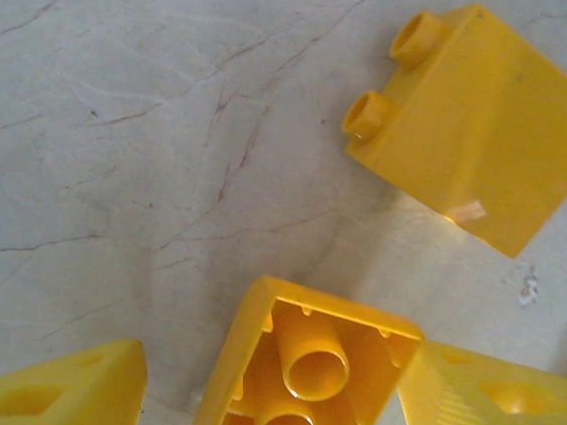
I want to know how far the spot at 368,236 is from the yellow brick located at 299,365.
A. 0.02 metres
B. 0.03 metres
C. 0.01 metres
B

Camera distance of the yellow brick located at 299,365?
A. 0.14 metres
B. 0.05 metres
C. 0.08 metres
C

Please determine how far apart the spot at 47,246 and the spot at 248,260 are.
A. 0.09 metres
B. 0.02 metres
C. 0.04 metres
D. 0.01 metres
C

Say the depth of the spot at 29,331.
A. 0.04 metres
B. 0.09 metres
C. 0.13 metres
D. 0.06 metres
B

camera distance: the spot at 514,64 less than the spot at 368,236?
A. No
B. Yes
B

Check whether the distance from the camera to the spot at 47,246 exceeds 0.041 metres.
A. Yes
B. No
A

